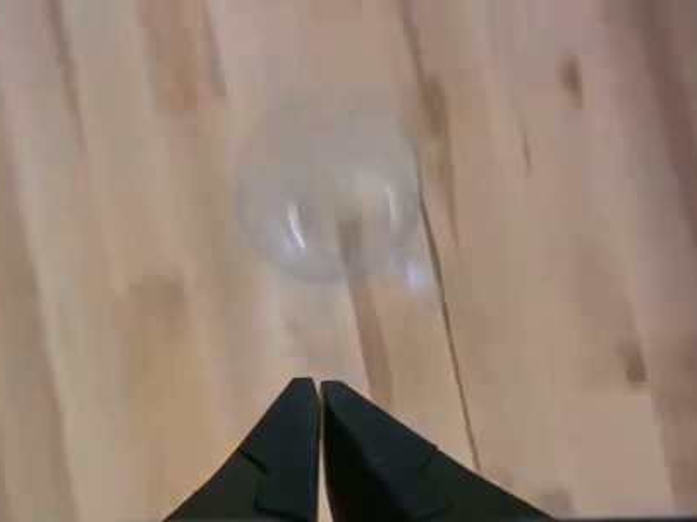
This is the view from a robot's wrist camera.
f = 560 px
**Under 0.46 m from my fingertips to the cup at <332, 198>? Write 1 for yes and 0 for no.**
1

